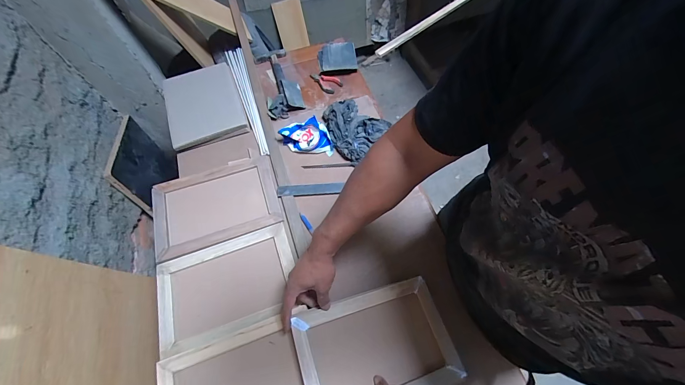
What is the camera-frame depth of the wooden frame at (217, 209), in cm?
73.4
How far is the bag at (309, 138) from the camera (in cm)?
80.8
